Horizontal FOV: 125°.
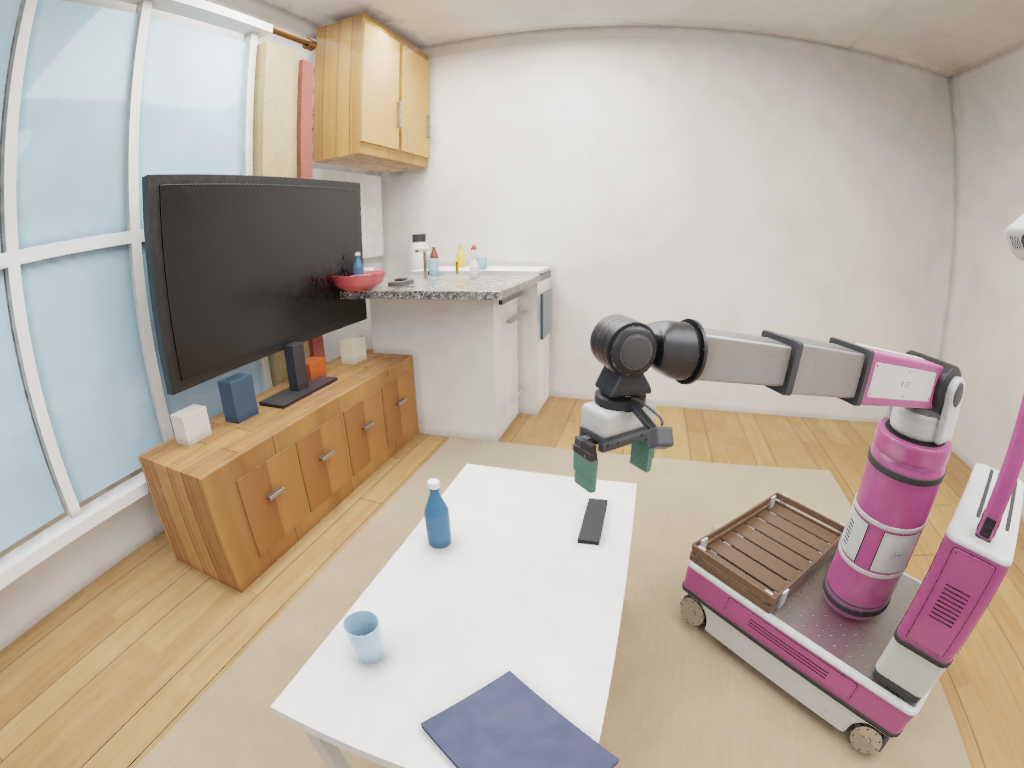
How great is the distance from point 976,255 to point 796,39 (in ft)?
6.228

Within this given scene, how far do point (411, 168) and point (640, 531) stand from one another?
2.852 metres

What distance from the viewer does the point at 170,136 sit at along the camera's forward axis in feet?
4.710

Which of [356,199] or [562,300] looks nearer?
[356,199]

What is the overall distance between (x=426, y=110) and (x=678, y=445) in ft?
9.389

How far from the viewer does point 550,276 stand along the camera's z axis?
3168 millimetres

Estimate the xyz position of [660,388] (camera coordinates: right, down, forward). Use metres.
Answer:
(1.052, 0.032, 3.223)

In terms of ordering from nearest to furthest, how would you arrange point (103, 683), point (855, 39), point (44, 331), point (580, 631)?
point (580, 631) → point (103, 683) → point (44, 331) → point (855, 39)

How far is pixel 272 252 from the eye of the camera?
6.036 feet

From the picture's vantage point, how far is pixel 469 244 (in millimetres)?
3289

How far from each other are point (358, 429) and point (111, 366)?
3.949ft

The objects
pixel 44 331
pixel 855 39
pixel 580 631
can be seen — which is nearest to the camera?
pixel 580 631

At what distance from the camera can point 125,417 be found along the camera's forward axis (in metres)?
1.439

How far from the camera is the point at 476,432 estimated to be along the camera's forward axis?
9.042ft

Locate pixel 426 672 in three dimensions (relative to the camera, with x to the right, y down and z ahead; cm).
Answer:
(-15.5, 52.4, 73.6)

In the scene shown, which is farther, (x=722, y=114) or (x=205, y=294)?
(x=722, y=114)

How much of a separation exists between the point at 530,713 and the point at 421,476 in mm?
1774

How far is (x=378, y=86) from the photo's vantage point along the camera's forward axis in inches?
93.37

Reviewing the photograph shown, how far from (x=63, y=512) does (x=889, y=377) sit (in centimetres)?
246.6

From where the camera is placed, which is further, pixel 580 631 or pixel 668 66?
pixel 668 66

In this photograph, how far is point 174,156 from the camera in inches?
58.52

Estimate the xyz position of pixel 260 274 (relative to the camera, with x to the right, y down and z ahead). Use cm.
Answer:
(-108.1, -47.1, 178.8)

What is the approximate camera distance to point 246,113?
5.868 feet
